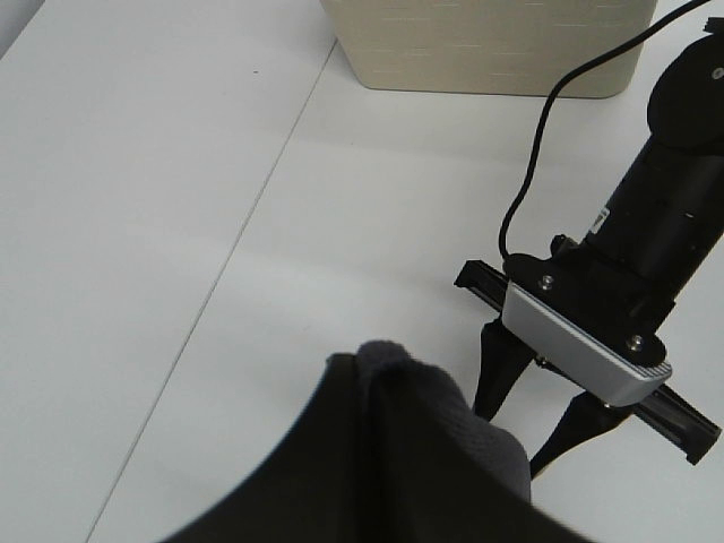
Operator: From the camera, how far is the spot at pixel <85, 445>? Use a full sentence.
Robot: In this image, the depth of the spot at pixel <85, 445> is roughly 582 mm.
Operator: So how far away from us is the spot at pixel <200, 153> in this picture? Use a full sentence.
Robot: The camera depth at the spot at pixel <200, 153> is 724 mm.
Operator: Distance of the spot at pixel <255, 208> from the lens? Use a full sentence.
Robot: The camera is separated from the spot at pixel <255, 208> by 660 mm.
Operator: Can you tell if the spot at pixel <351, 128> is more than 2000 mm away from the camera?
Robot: Nope
